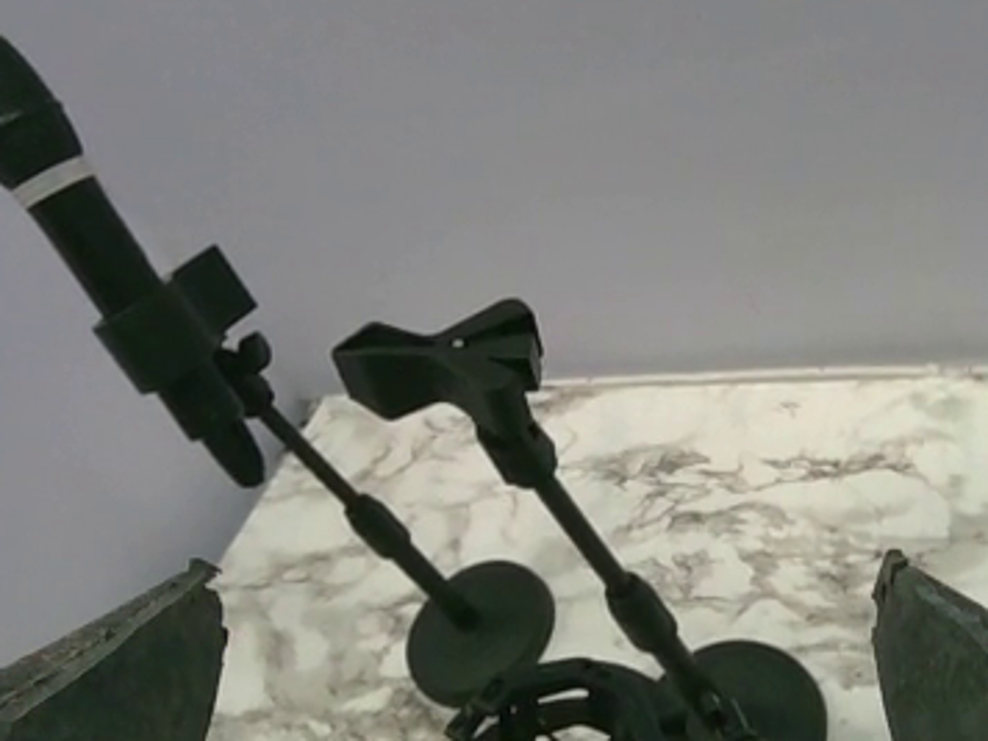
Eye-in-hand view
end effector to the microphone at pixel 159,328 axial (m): 0.293
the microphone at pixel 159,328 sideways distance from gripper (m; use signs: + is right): -0.194
